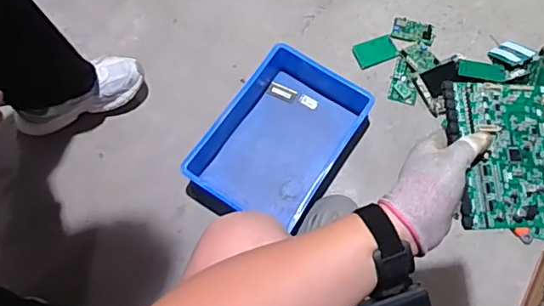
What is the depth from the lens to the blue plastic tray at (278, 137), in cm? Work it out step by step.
Opposite edges: (326, 67), (217, 213)
Physical span across the line of sight ≈ 39.4 cm
Span in the image = √((326 - 217)² + (213 - 67)²) = 182 px
Focal length ≈ 500 px
Distance from the camera = focal length × physical span / span in the image = 500 × 39.4 / 182 = 108.2 cm
